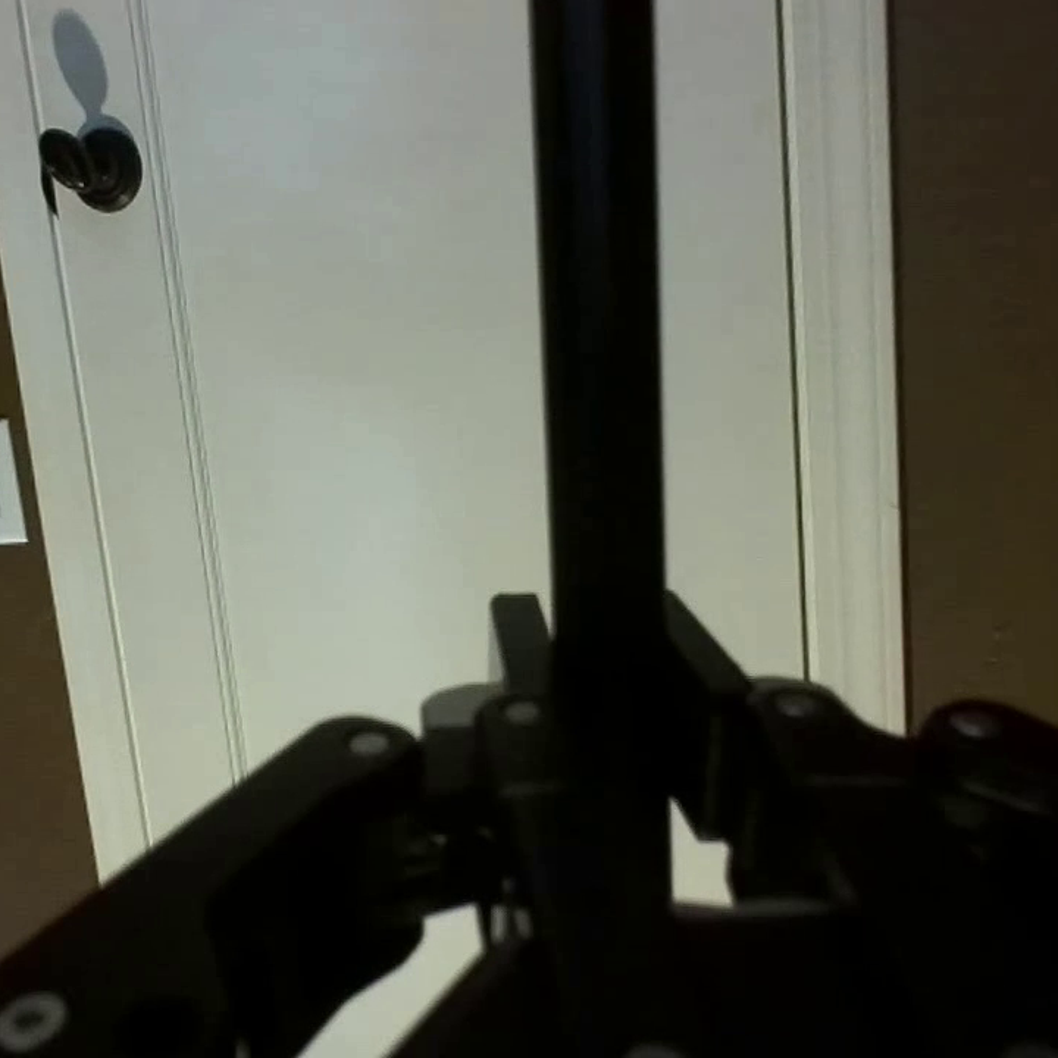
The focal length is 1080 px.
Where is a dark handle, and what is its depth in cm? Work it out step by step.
Pixel: (88, 163)
Edges: (43, 173), (141, 167)
Apparent size = √((141 - 43)² + (173 - 167)²) = 98 px
Actual size ≈ 8.0 cm
Depth = focal length · actual size / apparent size = 1080 · 8.0 / 98 = 88.2 cm
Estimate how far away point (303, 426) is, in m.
0.884
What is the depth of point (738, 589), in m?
0.768
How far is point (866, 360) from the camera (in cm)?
71.1
